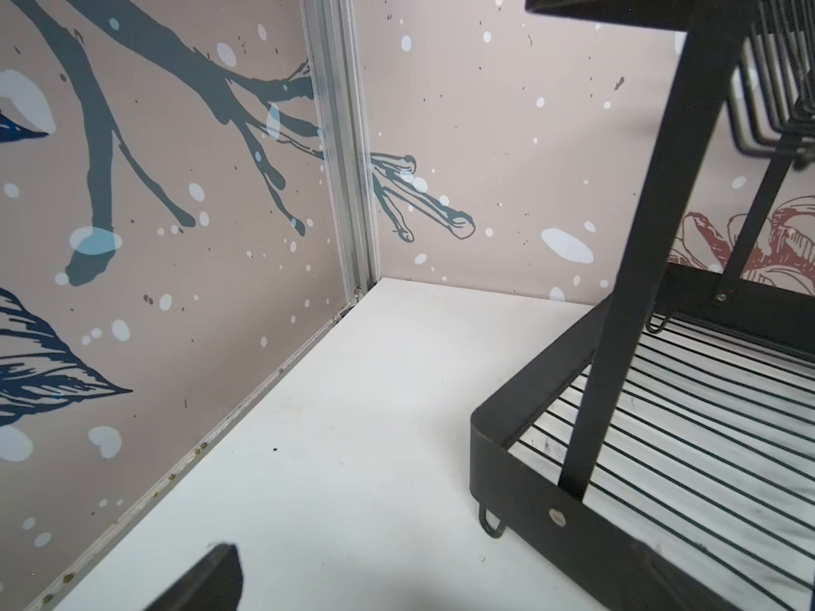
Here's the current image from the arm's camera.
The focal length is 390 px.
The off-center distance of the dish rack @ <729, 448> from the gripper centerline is 20.7 cm to the right.
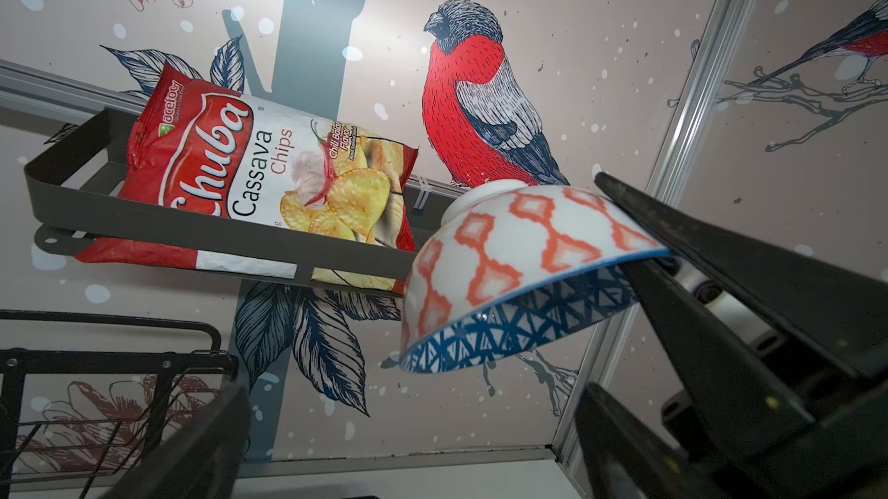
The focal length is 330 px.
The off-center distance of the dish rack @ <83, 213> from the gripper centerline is 23.1 cm to the left.
